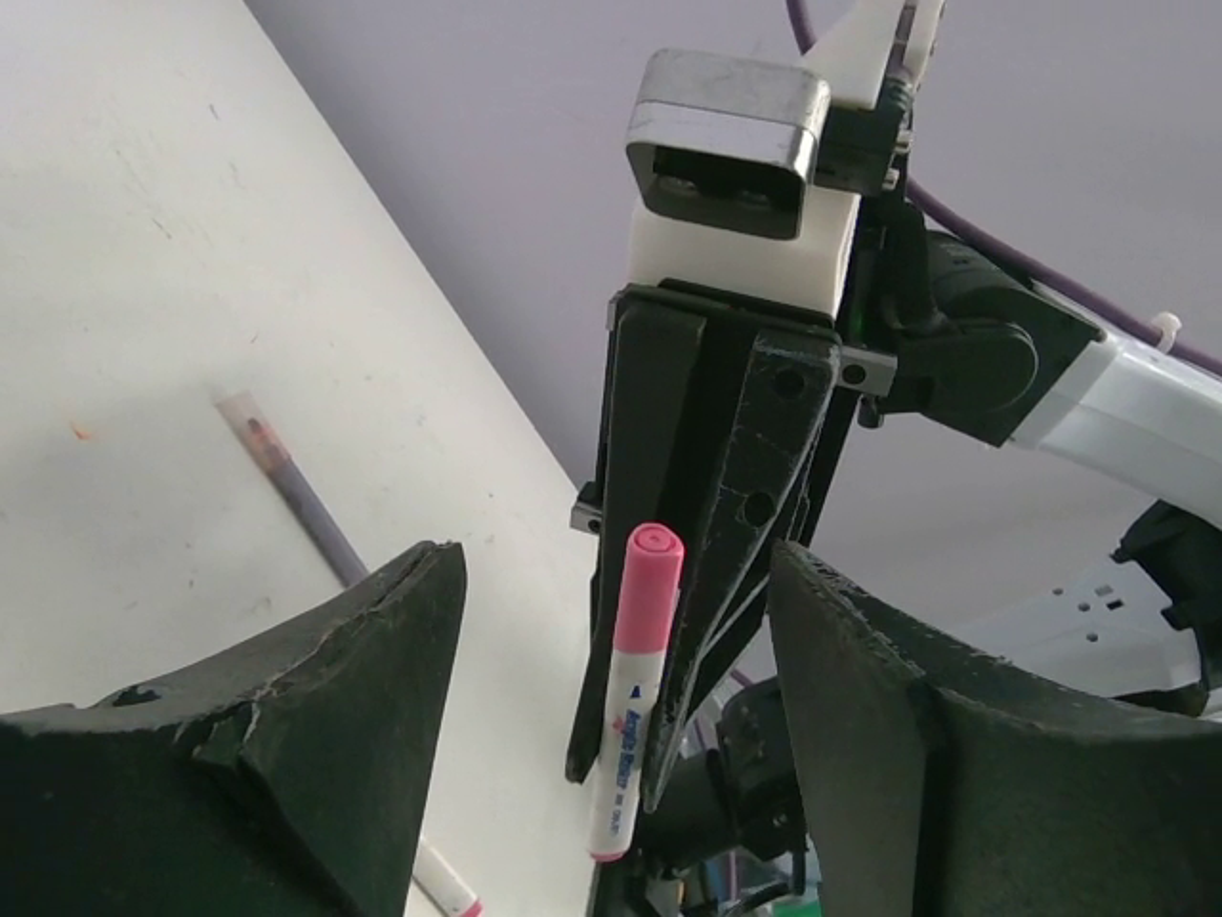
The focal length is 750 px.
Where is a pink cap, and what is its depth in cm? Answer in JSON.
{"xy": [655, 549], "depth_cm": 15.7}
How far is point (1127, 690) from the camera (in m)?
0.39
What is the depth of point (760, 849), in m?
0.44
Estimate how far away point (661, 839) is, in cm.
45.9
